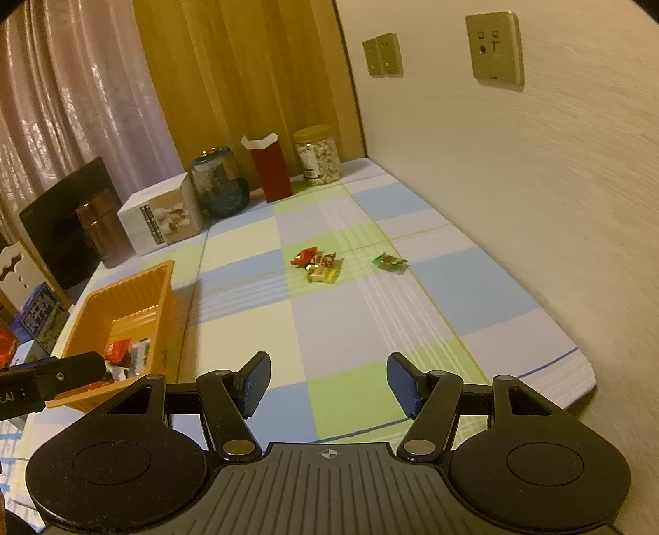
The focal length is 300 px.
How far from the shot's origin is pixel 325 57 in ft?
2.137

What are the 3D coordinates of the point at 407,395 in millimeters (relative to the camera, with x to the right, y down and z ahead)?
(28, 39, 103)

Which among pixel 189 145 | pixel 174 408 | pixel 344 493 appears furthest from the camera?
pixel 189 145

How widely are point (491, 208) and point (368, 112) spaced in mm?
487

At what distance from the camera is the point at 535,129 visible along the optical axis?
23.6 centimetres

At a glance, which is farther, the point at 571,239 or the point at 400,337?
the point at 400,337

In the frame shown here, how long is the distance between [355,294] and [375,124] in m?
0.515

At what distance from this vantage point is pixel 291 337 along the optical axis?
1.260ft

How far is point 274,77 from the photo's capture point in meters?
0.660

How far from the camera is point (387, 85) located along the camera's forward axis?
54.0 cm

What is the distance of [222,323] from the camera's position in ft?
1.426

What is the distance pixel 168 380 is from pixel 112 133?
1633 millimetres

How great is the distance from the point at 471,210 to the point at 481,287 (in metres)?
0.137

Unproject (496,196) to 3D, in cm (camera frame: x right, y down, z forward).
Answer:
(22.5, -11.8, 35.8)

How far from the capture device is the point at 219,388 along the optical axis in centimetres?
8.3

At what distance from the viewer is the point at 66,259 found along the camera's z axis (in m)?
0.841

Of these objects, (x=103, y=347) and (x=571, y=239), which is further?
(x=103, y=347)

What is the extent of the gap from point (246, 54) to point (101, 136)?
4.192 feet

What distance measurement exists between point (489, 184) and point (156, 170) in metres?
1.697

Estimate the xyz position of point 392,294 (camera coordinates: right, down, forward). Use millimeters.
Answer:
(85, 13, 402)

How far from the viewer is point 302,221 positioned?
24.54 inches

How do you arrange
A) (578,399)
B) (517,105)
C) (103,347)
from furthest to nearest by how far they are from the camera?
(103,347), (517,105), (578,399)

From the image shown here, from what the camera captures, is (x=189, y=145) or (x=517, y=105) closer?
(x=517, y=105)
